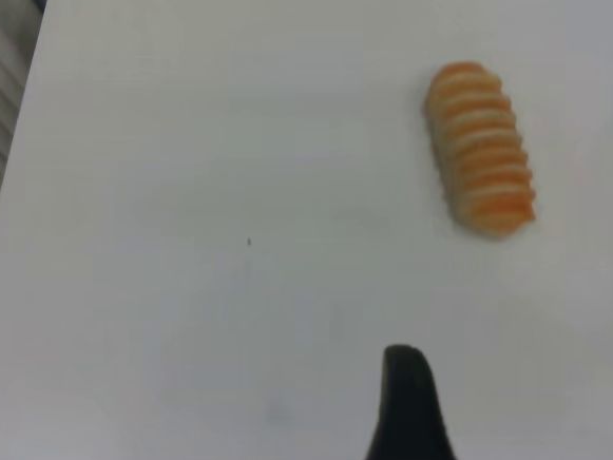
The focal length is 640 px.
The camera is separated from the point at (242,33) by 59.0cm.
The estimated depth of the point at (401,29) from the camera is 58.8cm.
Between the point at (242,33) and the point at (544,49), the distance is 26.8cm.
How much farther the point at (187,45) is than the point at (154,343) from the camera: 10.9cm.
